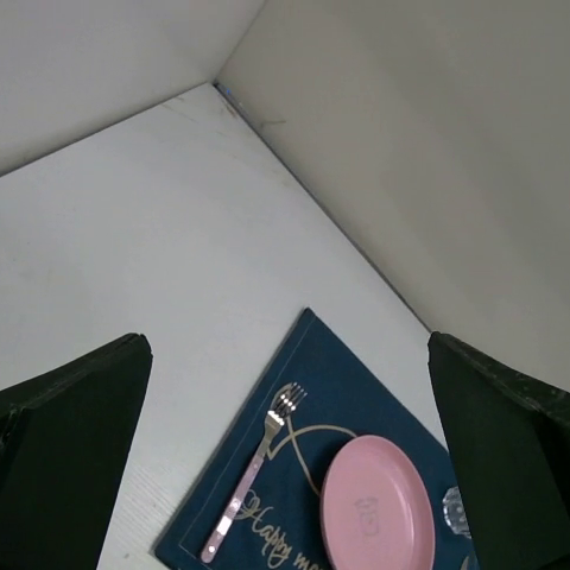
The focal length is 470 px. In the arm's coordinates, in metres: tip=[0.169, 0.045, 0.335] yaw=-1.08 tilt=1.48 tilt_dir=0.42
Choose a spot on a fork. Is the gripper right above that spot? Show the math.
Fork: pixel (242, 488)
Spot straight below the gripper: (37, 485)
Error right in the image ≈ 0.192 m
Error up in the image ≈ 0.018 m
Image right, in the arm's axes = (cos(yaw), sin(yaw)) = (cos(-1.08), sin(-1.08)) = (0.471, -0.882)
Image up, in the arm's axes = (-sin(yaw), cos(yaw)) = (0.882, 0.471)
Move = error right · image right + error up · image up = 0.192 · (0.471, -0.882) + 0.018 · (0.882, 0.471) = (0.106, -0.161) m
Goal = tip + move = (0.169, 0.045) + (0.106, -0.161) = (0.275, -0.116) m
Distance to move = √(0.106² + (-0.161)²) = 0.193 m
Lined up (within 0.02 m)? 0.193 ≥ 0.02, so no
